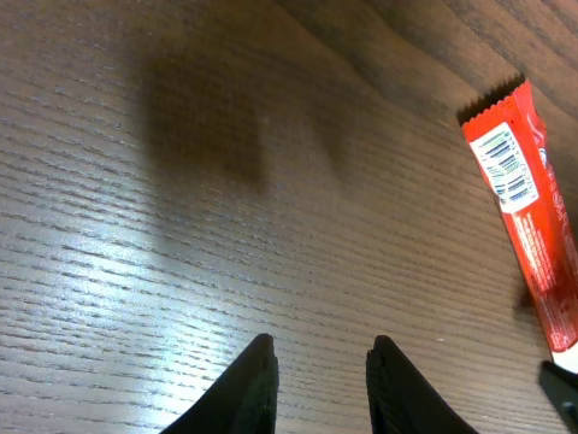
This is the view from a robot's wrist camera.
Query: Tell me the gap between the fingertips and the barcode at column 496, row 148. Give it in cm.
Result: 10.5 centimetres
